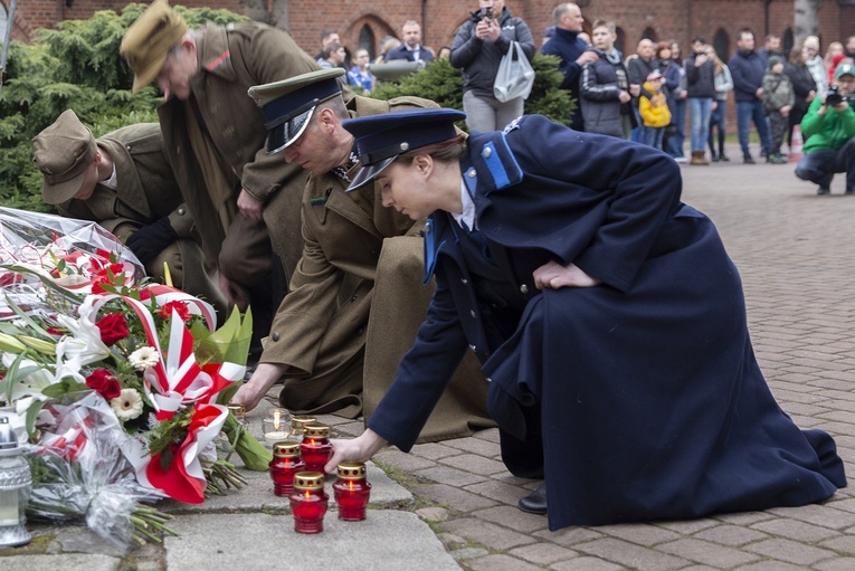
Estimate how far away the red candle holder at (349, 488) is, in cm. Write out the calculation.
Opposite edges: (351, 462), (351, 521)
True size ~ 16.6 cm
Apparent size = 521 - 462 = 59 px
Focal length ~ 1280 px
Distance from the camera = focal length * true size / apparent size = 1280 * 16.6 / 59 = 360.1 cm
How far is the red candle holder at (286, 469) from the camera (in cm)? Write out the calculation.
Opposite edges: (286, 441), (286, 497)
True size ~ 16.8 cm
Apparent size = 497 - 441 = 56 px
Distance from the camera = focal length * true size / apparent size = 1280 * 16.8 / 56 = 384.0 cm
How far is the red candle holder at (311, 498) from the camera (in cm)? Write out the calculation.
Opposite edges: (312, 471), (305, 534)
True size ~ 17.1 cm
Apparent size = sqrt((312 - 305)**2 + (534 - 471)**2) = 63 px
Distance from the camera = focal length * true size / apparent size = 1280 * 17.1 / 63 = 347.4 cm
